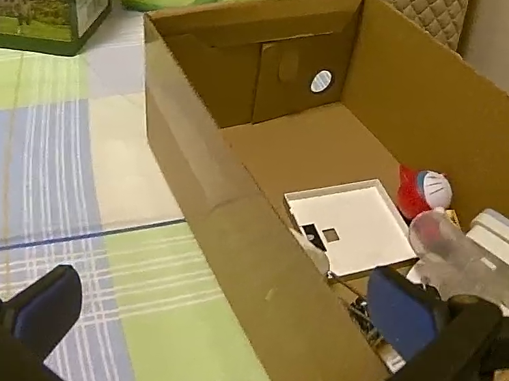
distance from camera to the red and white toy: 37.1 cm
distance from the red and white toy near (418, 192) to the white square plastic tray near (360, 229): 5.4 cm
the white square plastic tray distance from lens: 38.6 cm
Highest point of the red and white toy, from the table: 5.2 cm
